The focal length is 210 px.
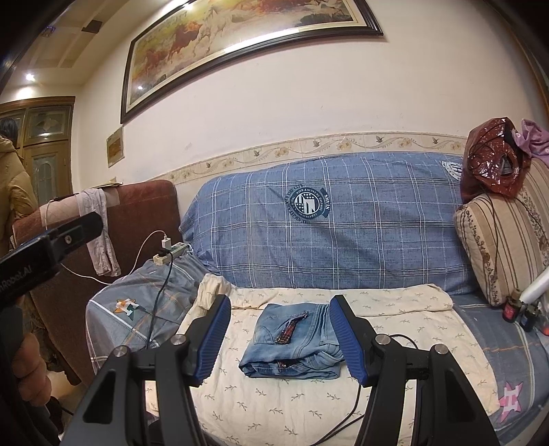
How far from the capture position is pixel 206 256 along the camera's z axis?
0.804 metres

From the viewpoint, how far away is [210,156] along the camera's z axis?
107.4 cm

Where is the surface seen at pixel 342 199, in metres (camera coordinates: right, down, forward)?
(0.214, -0.141, 0.673)

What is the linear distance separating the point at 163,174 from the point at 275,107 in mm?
843

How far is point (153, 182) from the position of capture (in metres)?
1.042

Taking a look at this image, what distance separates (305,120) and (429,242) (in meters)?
0.757

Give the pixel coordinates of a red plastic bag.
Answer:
(491, 161)

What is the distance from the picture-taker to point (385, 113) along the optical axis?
76.3cm

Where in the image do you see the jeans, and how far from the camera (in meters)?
(292, 347), 0.377 meters

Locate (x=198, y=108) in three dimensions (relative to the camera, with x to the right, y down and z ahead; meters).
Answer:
(-0.476, -0.792, 1.010)

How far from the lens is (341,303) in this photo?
0.108m

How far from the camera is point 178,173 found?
116.8cm

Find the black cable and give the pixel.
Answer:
[343, 422]

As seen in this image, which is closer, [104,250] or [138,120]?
[104,250]

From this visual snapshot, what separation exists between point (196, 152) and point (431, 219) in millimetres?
1213

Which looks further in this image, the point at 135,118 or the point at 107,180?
the point at 107,180

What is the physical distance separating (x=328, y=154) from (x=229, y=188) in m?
0.473

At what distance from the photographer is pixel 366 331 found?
0.269 feet

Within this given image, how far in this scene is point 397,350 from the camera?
0.217 feet

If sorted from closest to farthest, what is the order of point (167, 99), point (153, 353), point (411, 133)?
point (153, 353), point (411, 133), point (167, 99)
